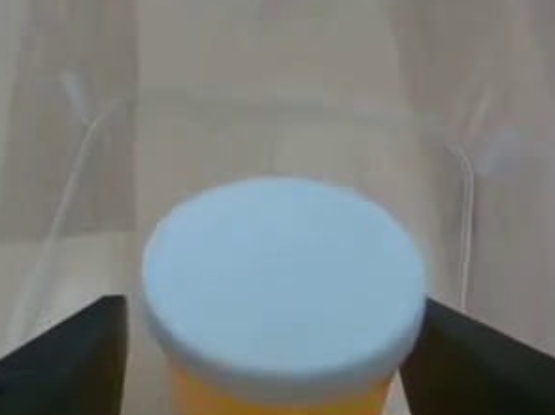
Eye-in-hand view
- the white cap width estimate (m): 0.04
